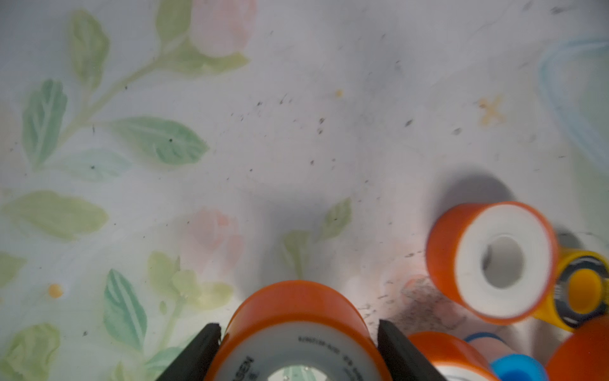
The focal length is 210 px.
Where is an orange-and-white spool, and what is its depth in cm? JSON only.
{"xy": [491, 254], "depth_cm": 15.6}
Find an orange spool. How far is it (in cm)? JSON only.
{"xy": [453, 356], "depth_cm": 12.6}
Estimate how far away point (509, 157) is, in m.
0.15
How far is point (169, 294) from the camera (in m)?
0.13
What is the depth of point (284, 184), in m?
0.14
